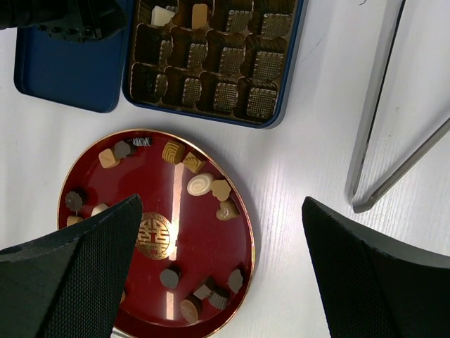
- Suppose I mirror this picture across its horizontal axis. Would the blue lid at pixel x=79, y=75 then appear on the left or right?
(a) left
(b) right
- (a) left
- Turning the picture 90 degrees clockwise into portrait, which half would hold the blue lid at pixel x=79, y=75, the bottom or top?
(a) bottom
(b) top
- (b) top
